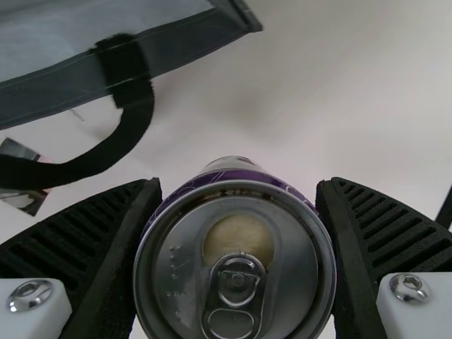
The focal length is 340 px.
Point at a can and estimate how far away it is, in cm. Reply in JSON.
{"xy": [235, 264], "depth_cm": 9.0}
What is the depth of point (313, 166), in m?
0.367
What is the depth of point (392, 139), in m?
0.374
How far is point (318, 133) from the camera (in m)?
0.370
